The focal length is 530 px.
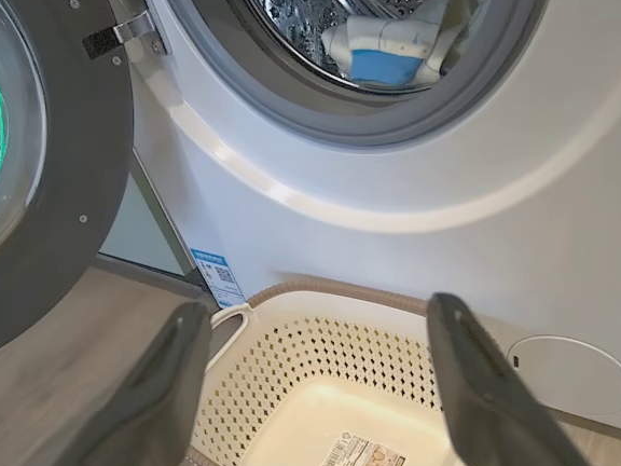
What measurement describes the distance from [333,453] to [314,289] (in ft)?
0.57

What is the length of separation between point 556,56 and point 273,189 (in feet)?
0.95

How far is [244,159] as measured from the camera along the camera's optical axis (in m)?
0.53

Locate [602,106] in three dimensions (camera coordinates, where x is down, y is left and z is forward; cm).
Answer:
(-7.5, -17.2, 30.7)

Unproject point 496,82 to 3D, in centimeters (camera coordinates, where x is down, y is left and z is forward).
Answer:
(-9.9, -12.2, 34.6)

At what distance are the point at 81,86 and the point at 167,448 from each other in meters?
0.43

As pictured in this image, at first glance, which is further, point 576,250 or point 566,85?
point 576,250

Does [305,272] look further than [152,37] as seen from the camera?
Yes

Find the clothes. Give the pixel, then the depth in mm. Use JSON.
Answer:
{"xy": [387, 49], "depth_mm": 467}

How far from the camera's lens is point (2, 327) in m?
0.45

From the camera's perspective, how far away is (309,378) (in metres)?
0.62

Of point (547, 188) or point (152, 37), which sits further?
point (152, 37)

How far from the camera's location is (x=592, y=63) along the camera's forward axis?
0.985ft

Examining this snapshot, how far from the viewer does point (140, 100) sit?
21.22 inches

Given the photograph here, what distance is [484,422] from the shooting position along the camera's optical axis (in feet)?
0.24

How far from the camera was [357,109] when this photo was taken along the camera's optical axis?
17.42 inches

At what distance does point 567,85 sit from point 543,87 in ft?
0.05

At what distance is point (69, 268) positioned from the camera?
48.0cm
